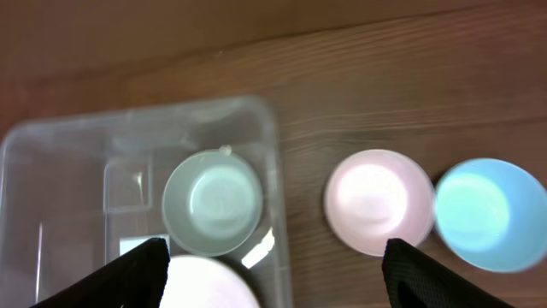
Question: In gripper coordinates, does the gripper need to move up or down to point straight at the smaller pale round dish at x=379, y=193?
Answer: Down.

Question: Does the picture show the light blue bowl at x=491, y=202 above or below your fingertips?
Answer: Above.

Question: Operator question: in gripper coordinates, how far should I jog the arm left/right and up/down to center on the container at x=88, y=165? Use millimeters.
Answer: Left: 274 millimeters / down: 116 millimeters.

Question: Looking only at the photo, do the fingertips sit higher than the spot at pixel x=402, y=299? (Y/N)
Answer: Y.

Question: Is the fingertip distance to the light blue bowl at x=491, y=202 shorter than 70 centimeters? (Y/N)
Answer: Y.

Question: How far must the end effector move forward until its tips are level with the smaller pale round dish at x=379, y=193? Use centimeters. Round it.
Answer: ~23 centimeters.

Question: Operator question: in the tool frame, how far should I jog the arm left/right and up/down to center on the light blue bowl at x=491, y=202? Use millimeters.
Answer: Right: 274 millimeters / down: 128 millimeters.

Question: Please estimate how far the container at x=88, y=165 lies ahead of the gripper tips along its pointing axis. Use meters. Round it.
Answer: ~0.29 meters.

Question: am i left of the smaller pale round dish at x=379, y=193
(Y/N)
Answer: Y.

